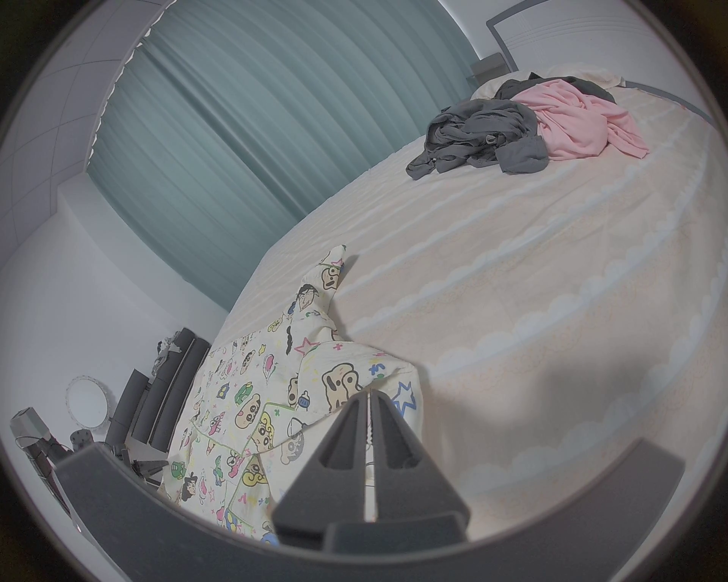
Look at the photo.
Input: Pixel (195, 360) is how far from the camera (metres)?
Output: Roughly 1.531 metres.
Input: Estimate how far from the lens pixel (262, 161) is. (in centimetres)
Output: The camera is 114.3 centimetres from pixel (262, 161).
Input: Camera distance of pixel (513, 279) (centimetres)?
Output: Pixel (513, 279) sits about 13.3 centimetres away.
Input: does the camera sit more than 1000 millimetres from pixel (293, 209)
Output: Yep
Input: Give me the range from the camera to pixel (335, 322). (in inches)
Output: Its depth is about 9.8 inches.
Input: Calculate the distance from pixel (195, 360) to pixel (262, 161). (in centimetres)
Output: They're about 193.4 centimetres apart.
